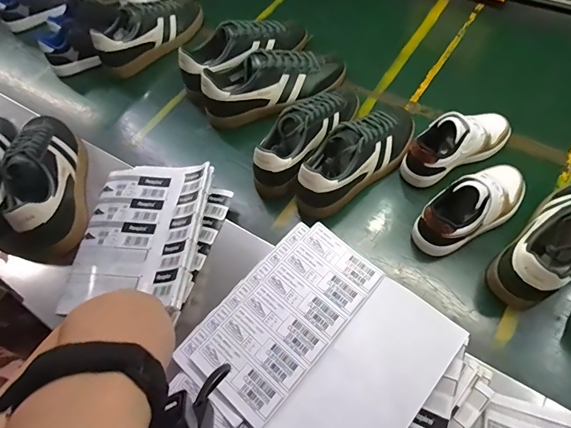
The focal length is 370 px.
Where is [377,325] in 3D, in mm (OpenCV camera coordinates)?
(119, 143, 478)

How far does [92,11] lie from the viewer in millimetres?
801

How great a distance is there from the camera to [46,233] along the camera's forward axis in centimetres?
53.5

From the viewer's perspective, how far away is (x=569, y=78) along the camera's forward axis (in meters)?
0.729

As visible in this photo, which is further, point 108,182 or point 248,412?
point 108,182

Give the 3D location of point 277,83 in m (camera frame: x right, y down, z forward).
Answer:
(-0.015, -0.239, 0.678)

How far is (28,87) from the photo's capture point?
86.5 cm

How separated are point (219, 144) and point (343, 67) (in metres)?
0.285

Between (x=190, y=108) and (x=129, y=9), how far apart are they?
0.259 metres

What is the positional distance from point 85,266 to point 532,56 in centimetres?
90.7

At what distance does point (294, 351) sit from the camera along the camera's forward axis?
46.0cm

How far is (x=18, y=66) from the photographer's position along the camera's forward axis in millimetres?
944

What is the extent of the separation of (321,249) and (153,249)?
0.806 ft

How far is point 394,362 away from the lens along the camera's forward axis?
45.0 cm

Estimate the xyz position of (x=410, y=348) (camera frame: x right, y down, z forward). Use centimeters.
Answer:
(15.3, 16.5, 45.5)

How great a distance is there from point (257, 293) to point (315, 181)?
0.583ft

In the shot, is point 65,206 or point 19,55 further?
point 19,55

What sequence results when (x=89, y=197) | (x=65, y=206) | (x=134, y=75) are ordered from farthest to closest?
(x=134, y=75) → (x=89, y=197) → (x=65, y=206)

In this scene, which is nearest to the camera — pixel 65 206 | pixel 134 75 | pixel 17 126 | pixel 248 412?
pixel 248 412

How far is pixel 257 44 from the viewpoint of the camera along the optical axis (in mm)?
725

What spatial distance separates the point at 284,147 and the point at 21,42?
31.30 inches

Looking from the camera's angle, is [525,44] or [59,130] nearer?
[59,130]

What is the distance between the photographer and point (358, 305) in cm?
48.7
